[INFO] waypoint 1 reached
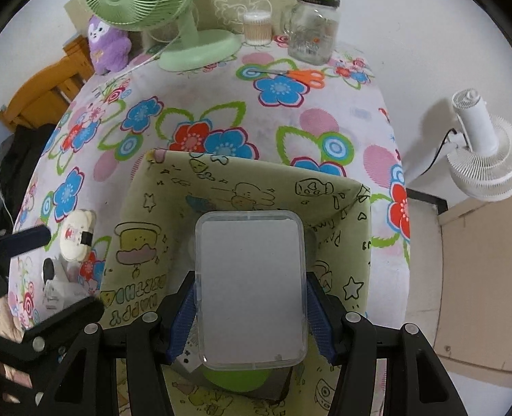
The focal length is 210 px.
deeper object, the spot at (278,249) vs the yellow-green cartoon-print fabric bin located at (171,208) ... the yellow-green cartoon-print fabric bin located at (171,208)
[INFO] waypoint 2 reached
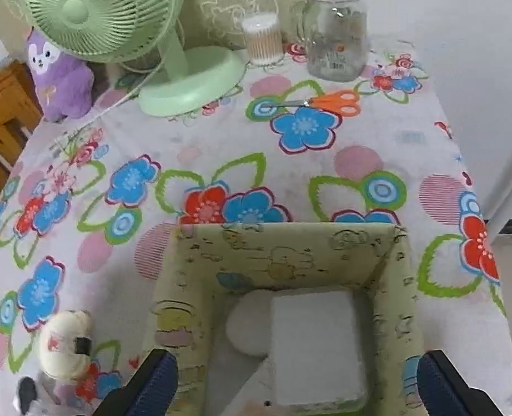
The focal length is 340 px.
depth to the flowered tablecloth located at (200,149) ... 415 mm
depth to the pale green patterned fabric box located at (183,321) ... 214 mm
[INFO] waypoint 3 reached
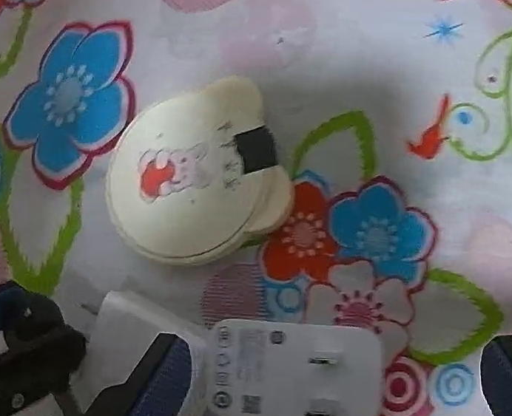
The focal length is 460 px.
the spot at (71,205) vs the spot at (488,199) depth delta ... 43 mm
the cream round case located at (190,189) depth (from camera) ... 179 mm
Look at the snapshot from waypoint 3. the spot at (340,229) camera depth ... 170 mm
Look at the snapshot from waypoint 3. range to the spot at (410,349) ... 154 mm
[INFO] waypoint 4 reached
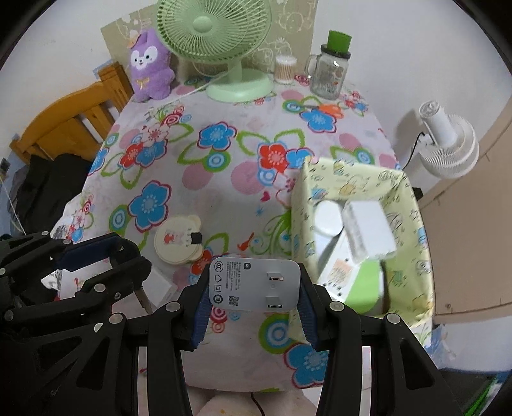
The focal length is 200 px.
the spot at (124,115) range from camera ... 411 mm
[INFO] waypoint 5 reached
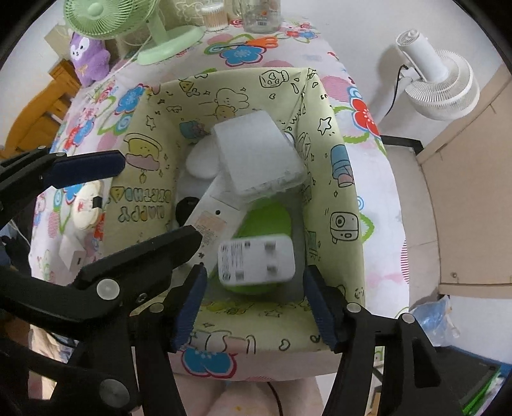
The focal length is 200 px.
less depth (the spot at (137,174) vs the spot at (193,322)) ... the spot at (193,322)
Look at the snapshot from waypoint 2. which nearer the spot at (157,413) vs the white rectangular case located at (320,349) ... the spot at (157,413)
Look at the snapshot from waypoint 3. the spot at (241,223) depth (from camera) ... 171 mm
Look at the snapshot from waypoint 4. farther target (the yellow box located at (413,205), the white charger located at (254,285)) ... the yellow box
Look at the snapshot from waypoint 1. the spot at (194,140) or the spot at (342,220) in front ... the spot at (342,220)
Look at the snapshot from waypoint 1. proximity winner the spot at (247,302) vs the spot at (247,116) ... the spot at (247,302)
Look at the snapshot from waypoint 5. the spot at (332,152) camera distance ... 105 mm
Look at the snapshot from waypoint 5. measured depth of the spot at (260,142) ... 146 mm
